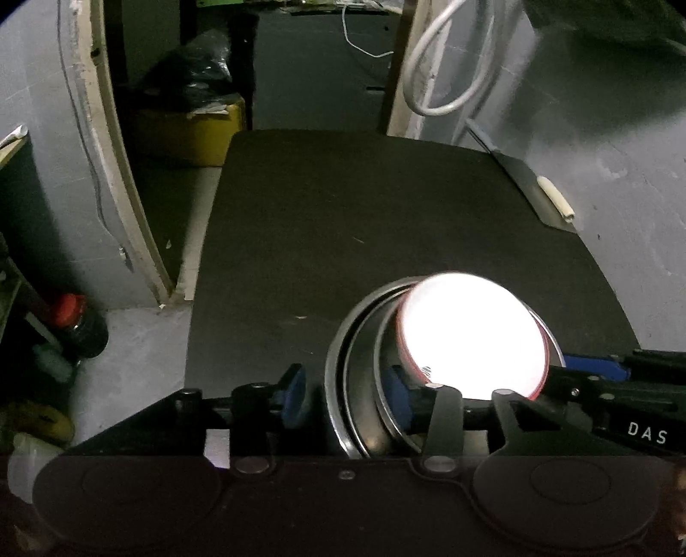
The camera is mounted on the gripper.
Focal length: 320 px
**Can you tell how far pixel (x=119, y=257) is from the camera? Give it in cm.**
About 81.3 cm.

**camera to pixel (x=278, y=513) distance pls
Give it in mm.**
About 44 mm.

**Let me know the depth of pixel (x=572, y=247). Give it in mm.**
About 349 mm.

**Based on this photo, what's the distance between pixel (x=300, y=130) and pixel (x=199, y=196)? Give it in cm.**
About 117.0 cm.

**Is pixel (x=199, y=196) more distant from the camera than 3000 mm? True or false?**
False.

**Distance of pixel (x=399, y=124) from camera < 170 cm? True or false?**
True.

